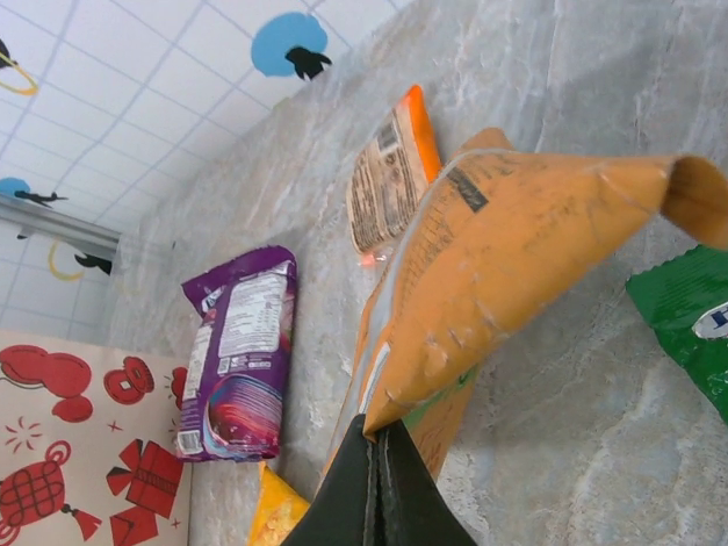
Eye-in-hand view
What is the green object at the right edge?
Packet
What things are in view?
Several packets, a red-patterned item, a gripper, a grey surface, white tiles
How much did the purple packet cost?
Can't tell from the photo
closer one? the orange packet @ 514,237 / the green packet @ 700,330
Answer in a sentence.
Weighing the orange packet @ 514,237 against the green packet @ 700,330 for camera distance, the nearer is the orange packet.
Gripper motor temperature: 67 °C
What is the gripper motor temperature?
67 °C
